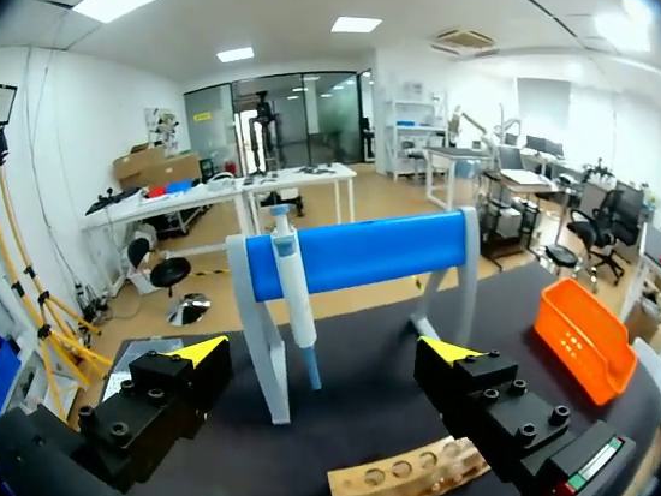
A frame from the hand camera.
Query: between the white-and-blue pipette at [291, 286] and the blue-barred stand at [369, 252] which is further from camera
Result: The blue-barred stand
Query: Guess how far pixel [279, 449] is from the lens. (Unit: inches)
Result: 10.7 inches
Query: What depth would a depth sensor at the camera report for pixel [124, 279], in inches?
Result: 76.6 inches
Query: Pixel [121, 153] further away than pixel [313, 83]?
Result: No
Query: Compare the depth of pixel [392, 411] and pixel [117, 138]; which is closer to the camera?
Result: Pixel [392, 411]
Query: Could you tell me how far apart the white-and-blue pipette at [291, 286] and pixel [313, 83] really are, in inches?
Result: 231.1 inches
Query: Using depth, how far is the blue-barred stand at [369, 252] from pixel [121, 153], in inches?
Result: 140.9 inches
